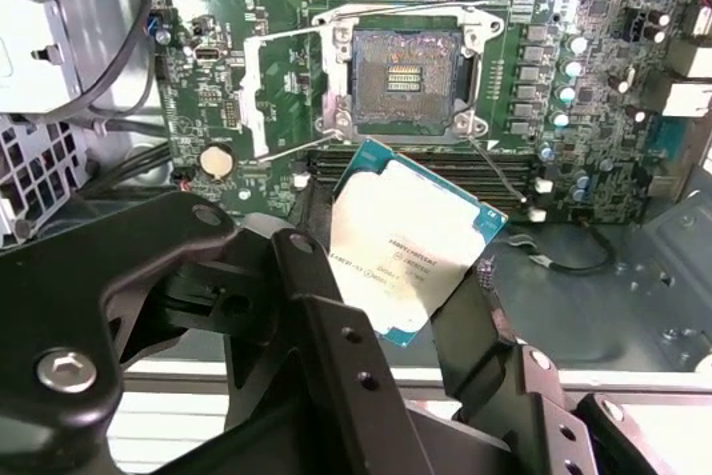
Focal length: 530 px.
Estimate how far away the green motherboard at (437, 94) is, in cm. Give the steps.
Physical size ≈ 28.6 cm
Endpoints: (162, 94), (682, 94)
Size in pixels = 682 - 162 = 520 px
Distance from the camera = focal length × physical size / size in pixels = 530 × 28.6 / 520 = 29.1 cm
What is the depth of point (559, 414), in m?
0.098
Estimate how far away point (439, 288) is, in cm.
14.7
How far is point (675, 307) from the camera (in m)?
0.256
